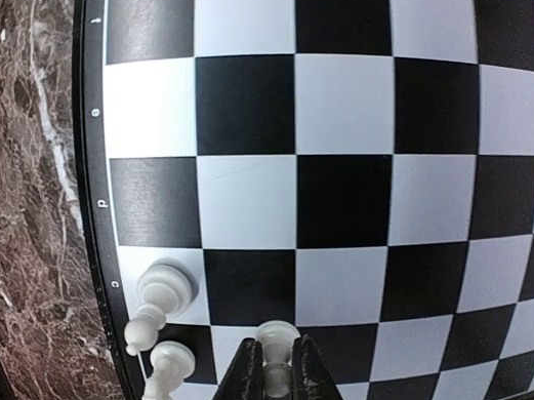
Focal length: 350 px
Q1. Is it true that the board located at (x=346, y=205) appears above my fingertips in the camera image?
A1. Yes

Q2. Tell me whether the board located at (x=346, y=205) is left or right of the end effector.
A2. Right

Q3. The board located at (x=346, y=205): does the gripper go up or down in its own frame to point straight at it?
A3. Up

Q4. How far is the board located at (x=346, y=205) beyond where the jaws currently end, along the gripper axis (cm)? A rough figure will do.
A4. Approx. 3 cm

